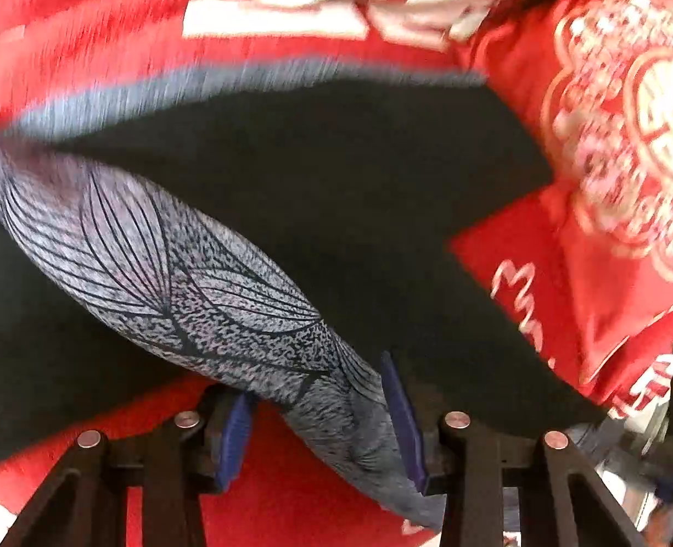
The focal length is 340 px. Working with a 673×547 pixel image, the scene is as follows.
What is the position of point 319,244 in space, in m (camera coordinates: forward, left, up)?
(0.182, 0.009, 0.016)

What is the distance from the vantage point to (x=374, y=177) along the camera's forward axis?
20.6 centimetres

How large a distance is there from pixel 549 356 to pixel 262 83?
332mm

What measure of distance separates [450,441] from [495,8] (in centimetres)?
44.1

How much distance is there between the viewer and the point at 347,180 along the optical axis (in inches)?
7.76

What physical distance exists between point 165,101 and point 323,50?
0.468ft

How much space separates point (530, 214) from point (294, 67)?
0.24 m

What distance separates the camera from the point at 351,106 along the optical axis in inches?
8.35

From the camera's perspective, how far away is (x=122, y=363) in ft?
0.45

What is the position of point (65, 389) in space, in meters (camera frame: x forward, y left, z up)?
(0.121, 0.134, -0.059)

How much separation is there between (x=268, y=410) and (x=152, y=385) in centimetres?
6.4

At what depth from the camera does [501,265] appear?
25.3cm

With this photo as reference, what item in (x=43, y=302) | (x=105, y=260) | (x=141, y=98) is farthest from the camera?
(x=141, y=98)

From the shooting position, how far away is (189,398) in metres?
0.15

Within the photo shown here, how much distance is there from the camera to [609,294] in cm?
27.4

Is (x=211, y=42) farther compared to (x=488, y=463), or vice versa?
(x=211, y=42)

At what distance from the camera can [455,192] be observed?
0.775 feet

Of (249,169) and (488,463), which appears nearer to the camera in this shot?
(488,463)

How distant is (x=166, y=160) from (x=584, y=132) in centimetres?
35.0

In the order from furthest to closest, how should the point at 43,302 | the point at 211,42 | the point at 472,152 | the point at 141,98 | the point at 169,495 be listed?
the point at 472,152
the point at 211,42
the point at 141,98
the point at 43,302
the point at 169,495

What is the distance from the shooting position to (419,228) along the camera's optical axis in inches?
8.34

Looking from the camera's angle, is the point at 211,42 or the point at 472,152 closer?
the point at 211,42

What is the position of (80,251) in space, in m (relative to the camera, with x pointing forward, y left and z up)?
(0.086, 0.082, 0.007)
